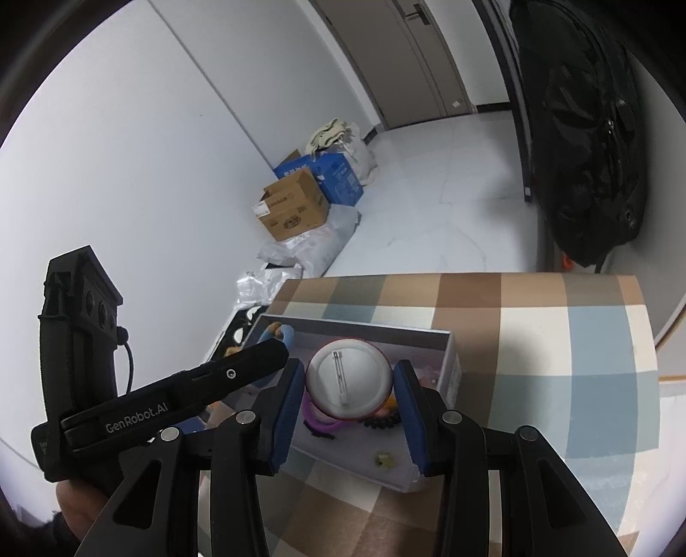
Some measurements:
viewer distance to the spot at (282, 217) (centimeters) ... 106.1
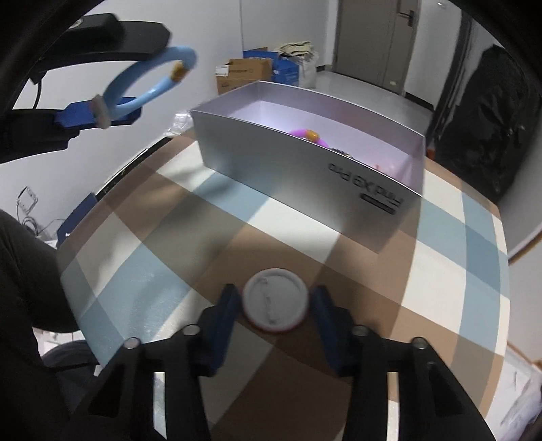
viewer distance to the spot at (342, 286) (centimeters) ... 12.8
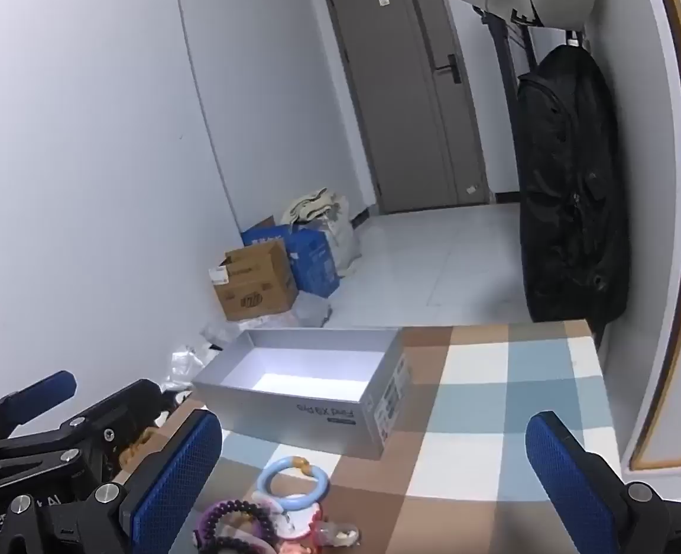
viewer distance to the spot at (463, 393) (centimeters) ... 29.5
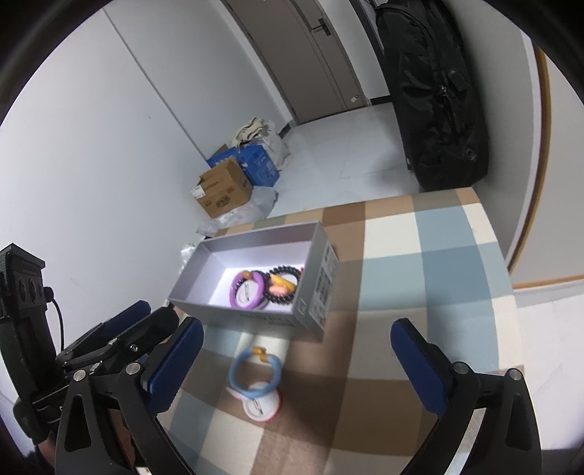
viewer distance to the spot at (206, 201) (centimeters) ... 111.4
